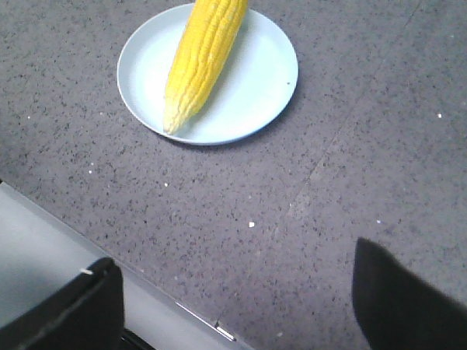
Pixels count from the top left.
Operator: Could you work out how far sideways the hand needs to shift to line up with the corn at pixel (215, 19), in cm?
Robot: left: 2.2 cm
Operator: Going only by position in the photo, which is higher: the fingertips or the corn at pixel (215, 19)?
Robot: the corn at pixel (215, 19)
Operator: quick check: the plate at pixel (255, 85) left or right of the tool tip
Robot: right
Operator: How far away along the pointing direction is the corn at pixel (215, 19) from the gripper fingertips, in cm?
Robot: 30.1 cm
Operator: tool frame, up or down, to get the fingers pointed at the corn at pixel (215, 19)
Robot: up
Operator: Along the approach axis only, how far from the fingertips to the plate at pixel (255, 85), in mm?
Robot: 313 mm
